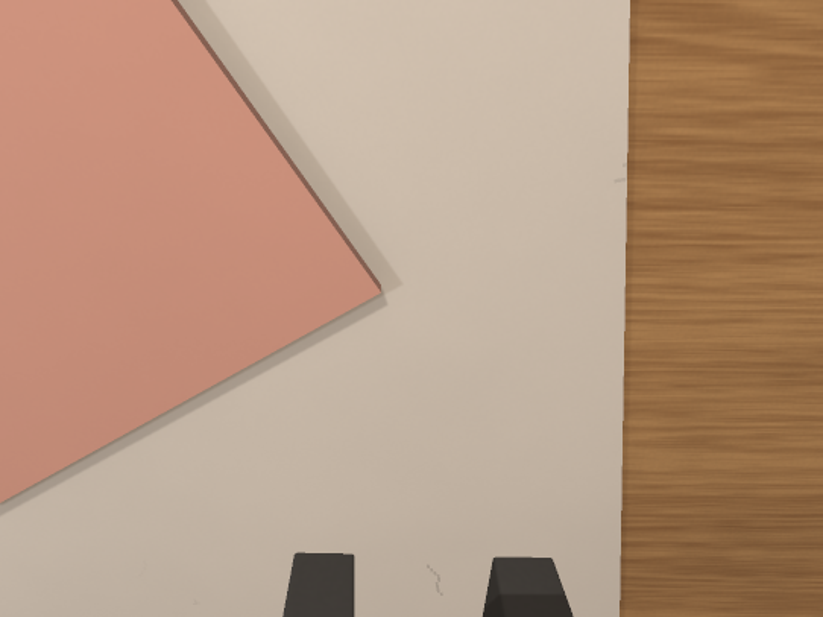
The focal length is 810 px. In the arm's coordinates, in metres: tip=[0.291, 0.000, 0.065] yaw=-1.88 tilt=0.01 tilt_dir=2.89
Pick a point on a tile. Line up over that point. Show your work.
Tile: at (70, 231)
Spot straight below the gripper: (394, 304)
Error right in the picture ≈ -0.060 m
Error up in the picture ≈ 0.016 m
Picture right, in the arm's axes = (cos(yaw), sin(yaw)) = (cos(-1.88), sin(-1.88)) = (-0.304, -0.953)
Picture up, in the arm's axes = (-sin(yaw), cos(yaw)) = (0.953, -0.304)
Move = error right * picture right + error up * picture up = -0.060 * (-0.304, -0.953) + 0.016 * (0.953, -0.304) = (0.033, 0.052) m
Goal = tip + move = (0.291, 0.000) + (0.033, 0.052) = (0.324, 0.052) m
Length of the move = sqrt(0.033^2 + 0.052^2) = 0.062 m
Lined up before moving (within 0.02 m)? 0.062 >= 0.02, so no
